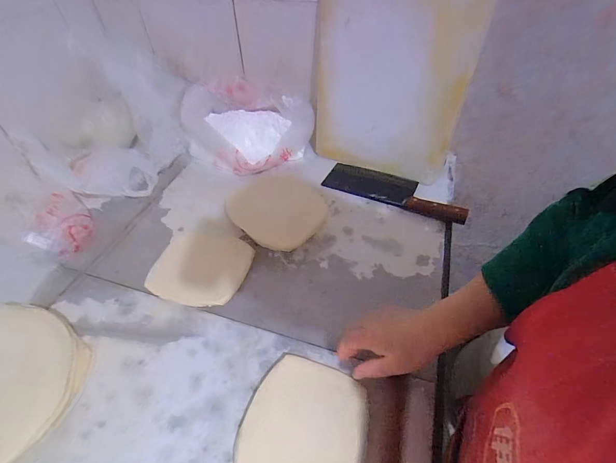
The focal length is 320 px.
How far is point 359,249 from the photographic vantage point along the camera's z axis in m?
0.578

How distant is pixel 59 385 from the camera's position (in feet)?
1.395

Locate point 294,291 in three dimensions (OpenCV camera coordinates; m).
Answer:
(-0.022, 0.100, 0.528)

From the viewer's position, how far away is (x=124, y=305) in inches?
20.19

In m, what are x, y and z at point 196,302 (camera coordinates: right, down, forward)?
(-0.176, 0.112, 0.504)

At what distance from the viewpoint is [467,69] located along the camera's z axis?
567 mm

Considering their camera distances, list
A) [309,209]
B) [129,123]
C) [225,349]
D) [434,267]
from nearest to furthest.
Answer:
[225,349] < [434,267] < [309,209] < [129,123]

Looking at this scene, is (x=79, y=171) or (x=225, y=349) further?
(x=79, y=171)

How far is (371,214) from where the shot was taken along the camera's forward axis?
2.112ft

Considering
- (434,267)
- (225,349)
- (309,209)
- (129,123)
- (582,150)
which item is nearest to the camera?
(225,349)

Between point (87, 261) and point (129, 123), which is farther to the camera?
point (129, 123)

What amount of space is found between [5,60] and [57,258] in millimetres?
476

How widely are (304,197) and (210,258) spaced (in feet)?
0.691

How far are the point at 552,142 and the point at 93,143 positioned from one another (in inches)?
39.19

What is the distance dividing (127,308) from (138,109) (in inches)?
19.02

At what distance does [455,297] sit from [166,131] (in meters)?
0.726

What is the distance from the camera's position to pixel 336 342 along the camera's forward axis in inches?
18.17

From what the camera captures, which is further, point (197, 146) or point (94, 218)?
point (197, 146)

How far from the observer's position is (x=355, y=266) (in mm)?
554

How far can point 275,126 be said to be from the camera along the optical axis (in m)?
0.781

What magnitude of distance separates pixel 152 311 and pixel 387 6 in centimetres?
70.1

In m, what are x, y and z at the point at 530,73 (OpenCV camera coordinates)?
(0.411, -0.291, 0.587)

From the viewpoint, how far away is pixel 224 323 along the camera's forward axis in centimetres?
48.9
